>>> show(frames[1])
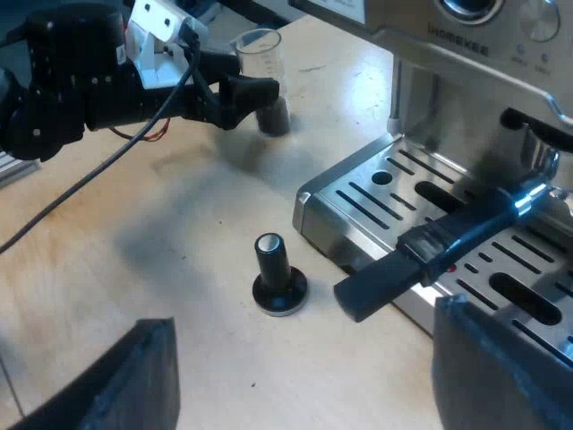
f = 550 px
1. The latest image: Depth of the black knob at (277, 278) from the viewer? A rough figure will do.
Approximately 46 cm.
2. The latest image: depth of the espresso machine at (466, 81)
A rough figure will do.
Approximately 29 cm.
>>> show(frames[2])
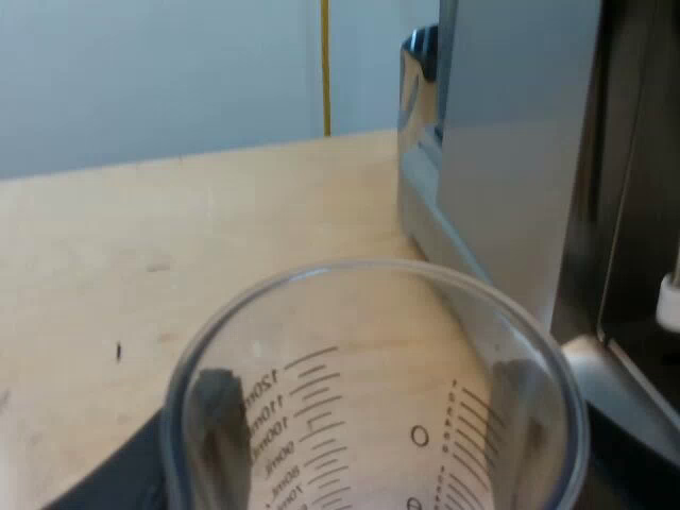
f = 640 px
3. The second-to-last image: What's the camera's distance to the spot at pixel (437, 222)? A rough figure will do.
Approximately 31 cm.
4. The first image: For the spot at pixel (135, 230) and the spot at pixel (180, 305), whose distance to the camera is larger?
The spot at pixel (135, 230).
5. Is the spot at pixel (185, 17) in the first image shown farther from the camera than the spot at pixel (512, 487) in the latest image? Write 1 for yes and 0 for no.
1
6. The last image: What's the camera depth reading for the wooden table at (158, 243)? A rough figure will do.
Approximately 40 cm.
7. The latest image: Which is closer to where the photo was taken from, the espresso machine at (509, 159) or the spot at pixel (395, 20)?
The espresso machine at (509, 159).
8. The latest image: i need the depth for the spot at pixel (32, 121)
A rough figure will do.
Approximately 91 cm.
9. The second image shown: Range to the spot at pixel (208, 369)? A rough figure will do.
Approximately 10 cm.
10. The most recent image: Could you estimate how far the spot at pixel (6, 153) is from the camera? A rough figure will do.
Approximately 92 cm.
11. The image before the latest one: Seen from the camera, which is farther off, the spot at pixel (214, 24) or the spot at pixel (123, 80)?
The spot at pixel (214, 24).
